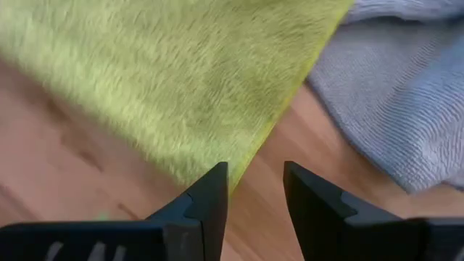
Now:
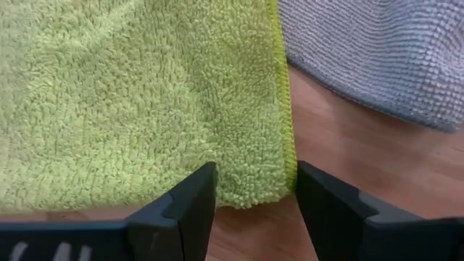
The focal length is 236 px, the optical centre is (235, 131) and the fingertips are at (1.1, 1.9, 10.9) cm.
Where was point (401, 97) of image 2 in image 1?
[391, 160]
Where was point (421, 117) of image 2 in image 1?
[398, 178]
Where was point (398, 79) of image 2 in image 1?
[393, 147]
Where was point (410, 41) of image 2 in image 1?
[411, 127]
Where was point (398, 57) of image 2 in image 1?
[398, 133]
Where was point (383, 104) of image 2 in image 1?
[377, 161]
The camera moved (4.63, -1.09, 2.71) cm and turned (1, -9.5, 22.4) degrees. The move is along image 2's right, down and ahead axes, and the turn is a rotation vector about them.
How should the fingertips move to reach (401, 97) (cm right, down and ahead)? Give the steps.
Same point in image 1: (391, 160)
Lens distortion: small
With the camera's turn undone = (391, 160) rotated by (-1, 9.5, -22.4) degrees = (454, 90)
Shift in x = 454 − 401 = 53 px
Pixels from centre = 454 − 235 = 219 px
Depth = (focal length × move right − pixels from centre × move ahead) ÷ shift = (236 × 4.63 − 219 × 2.71) ÷ 53 = (1092.68 − 593.49) ÷ 53 = 499.19 ÷ 53 = 9.4 cm
Right of the camera = (x − centre x) × depth ÷ focal length = (401 − 235) × 9.4 ÷ 236 = 6.6 cm
Down from the camera = (y − centre y) × depth ÷ focal length = (97 − 131) × 9.4 ÷ 236 = -1.4 cm
Offset = (right, down, depth) − fingertips = (6.6, -1.4, 9.4) − (1.1, 1.9, 10.9) = (5.5, -3.3, -1.5) cm
Between the fingers? no
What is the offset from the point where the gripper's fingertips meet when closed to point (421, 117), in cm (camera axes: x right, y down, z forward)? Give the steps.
Same point in image 1: (398, 178)
Lens distortion: small
With the camera's turn undone = (398, 178) rotated by (-1, 9.5, -22.4) degrees = (471, 105)
Shift in x = 471 − 421 = 50 px
Pixels from centre = 471 − 235 = 236 px
Depth = (focal length × move right − pixels from centre × move ahead) ÷ shift = (236 × 4.63 − 236 × 2.71) ÷ 50 = (1092.68 − 639.56) ÷ 50 = 453.12 ÷ 50 = 9.1 cm
Right of the camera = (x − centre x) × depth ÷ focal length = (421 − 235) × 9.1 ÷ 236 = 7.2 cm
Down from the camera = (y − centre y) × depth ÷ focal length = (117 − 131) × 9.1 ÷ 236 = -0.5 cm
Offset = (right, down, depth) − fingertips = (7.2, -0.5, 9.1) − (1.1, 1.9, 10.9) = (6.1, -2.4, -1.8) cm
Between the fingers? no
